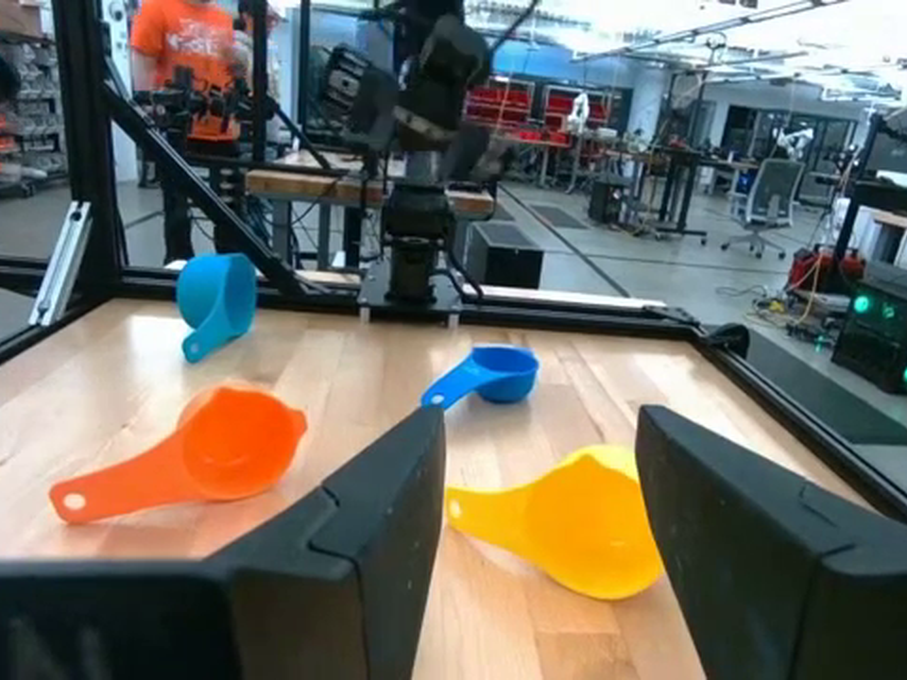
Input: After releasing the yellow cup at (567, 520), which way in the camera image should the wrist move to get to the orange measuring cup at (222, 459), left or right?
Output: left
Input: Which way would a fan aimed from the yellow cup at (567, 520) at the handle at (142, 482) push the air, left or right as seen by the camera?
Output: left
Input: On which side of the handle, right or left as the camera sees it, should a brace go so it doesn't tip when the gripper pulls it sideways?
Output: right
